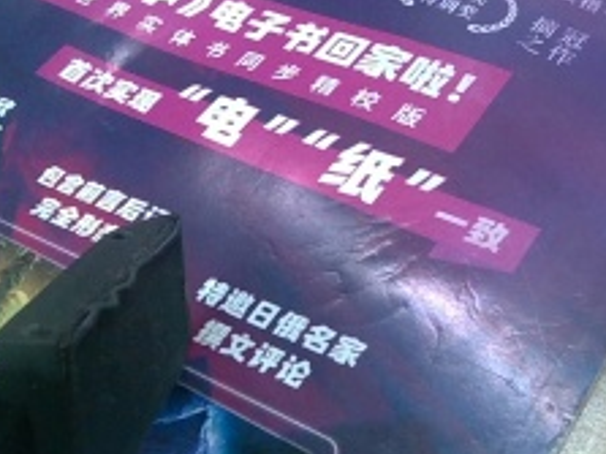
Prompt: I want to know how far the spot at pixel <572, 335> is from the spot at pixel <82, 297>. In meters, please. Digits only.
Response: 0.071

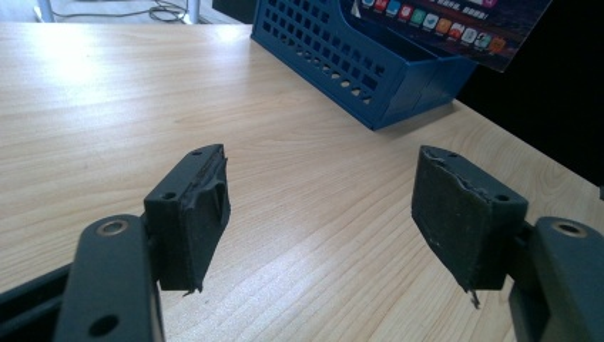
Prompt: I want to know how far the spot at pixel <325, 264> is from the spot at pixel <460, 116>. In meters, please. Digits only.
Response: 0.403

